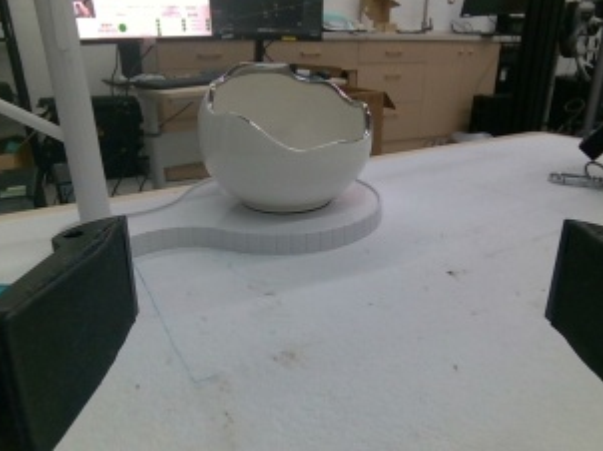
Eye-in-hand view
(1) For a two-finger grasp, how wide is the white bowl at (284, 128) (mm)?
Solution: 123
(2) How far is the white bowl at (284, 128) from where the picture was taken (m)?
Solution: 0.379
